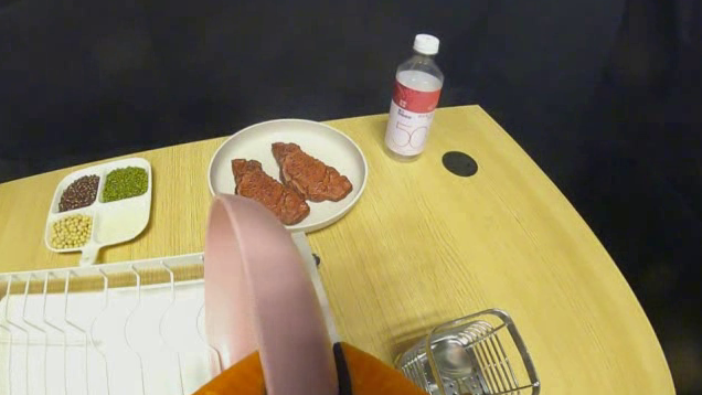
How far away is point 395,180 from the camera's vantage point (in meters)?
0.46

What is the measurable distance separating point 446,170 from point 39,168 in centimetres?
70.4

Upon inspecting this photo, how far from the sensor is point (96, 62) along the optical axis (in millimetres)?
395

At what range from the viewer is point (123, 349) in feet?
0.84

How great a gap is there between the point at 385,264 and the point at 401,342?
97 mm

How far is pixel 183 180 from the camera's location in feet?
1.44

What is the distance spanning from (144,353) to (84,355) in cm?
6.8

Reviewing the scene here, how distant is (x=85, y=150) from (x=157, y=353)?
45.4cm

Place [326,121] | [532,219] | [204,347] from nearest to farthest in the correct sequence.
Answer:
1. [204,347]
2. [532,219]
3. [326,121]

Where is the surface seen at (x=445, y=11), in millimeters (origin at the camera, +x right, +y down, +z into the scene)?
(165, -344, 505)

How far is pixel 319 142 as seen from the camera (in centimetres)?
49.3

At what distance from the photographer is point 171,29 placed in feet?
1.33

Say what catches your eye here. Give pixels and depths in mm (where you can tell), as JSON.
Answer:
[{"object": "dish rack", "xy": [73, 350], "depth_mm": 241}, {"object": "bench", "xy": [536, 262], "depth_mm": 383}, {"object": "water bottle", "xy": [414, 99]}, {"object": "wire basket", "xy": [476, 361]}]

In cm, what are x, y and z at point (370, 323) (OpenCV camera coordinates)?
(2.0, 13.3, 31.6)

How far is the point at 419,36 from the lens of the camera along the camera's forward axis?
14.76 inches

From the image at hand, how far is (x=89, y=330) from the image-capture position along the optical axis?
261mm

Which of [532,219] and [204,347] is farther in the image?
[532,219]

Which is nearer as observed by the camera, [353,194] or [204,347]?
[204,347]
